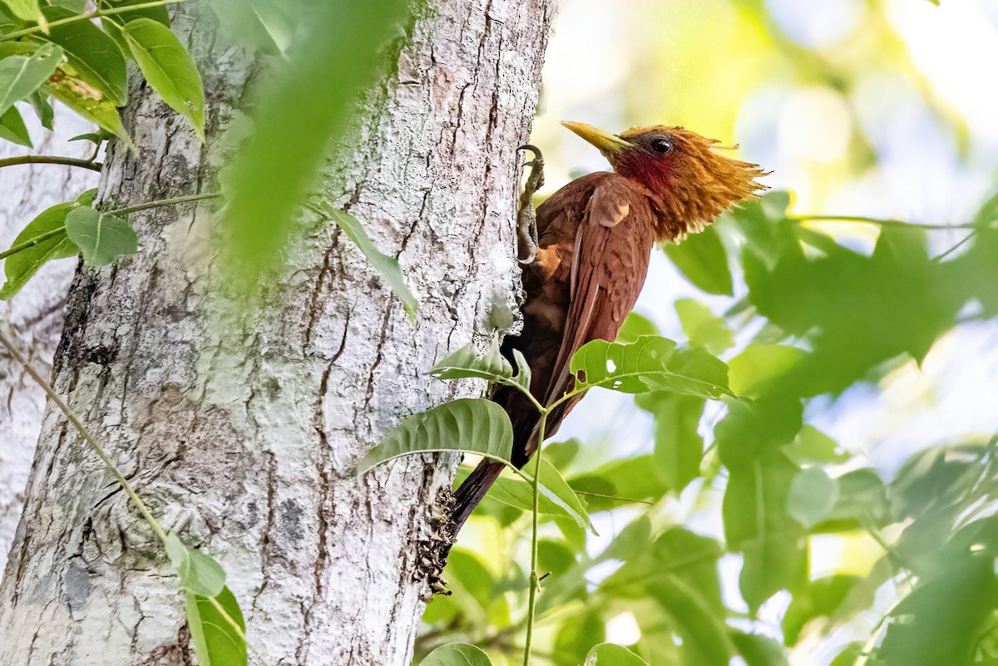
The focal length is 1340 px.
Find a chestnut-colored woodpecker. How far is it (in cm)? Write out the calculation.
Position in the image: (600, 263)
Endpoints: (453, 532), (684, 129)
Size in pixels = √((684 - 453)² + (532 - 129)²) = 465 px
Actual size ≈ 22.7 cm
Depth = focal length × actual size / size in pixels = 1340 × 22.7 / 465 = 65.4 cm
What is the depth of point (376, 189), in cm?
48.3
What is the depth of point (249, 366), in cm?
45.8
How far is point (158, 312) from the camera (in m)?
0.46
